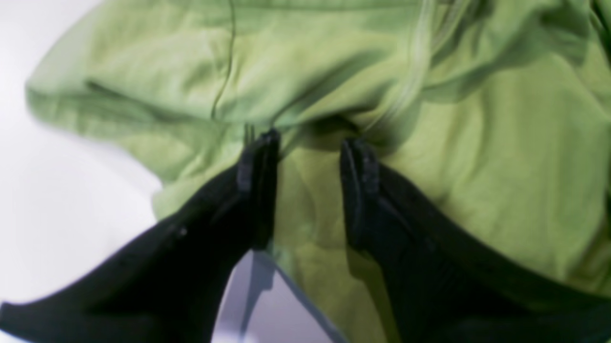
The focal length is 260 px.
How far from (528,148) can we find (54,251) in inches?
8.21

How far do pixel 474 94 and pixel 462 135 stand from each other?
20 mm

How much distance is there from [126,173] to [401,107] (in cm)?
12.2

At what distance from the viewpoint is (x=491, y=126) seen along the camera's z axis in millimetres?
110

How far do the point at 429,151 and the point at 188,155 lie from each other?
0.339 ft

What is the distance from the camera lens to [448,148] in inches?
4.28

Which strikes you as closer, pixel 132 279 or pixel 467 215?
pixel 132 279

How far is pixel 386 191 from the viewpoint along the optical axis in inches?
3.07

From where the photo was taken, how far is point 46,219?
0.380ft

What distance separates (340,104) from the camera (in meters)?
0.108

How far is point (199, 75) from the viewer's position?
111 mm

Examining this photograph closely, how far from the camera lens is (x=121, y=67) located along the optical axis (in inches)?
4.40

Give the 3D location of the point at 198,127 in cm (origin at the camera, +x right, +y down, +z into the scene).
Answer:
(-5.0, -2.1, 11.5)

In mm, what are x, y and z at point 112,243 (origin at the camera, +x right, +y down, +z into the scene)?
(-86, 30, 112)

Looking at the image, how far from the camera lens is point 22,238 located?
0.374ft

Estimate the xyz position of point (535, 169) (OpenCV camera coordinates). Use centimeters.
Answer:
(9.2, -0.2, 10.5)

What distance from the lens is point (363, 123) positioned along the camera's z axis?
0.110 meters

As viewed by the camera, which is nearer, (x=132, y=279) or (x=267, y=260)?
(x=132, y=279)

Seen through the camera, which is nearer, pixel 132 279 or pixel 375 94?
pixel 132 279

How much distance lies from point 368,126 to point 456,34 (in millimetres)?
58

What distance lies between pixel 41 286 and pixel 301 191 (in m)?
0.119
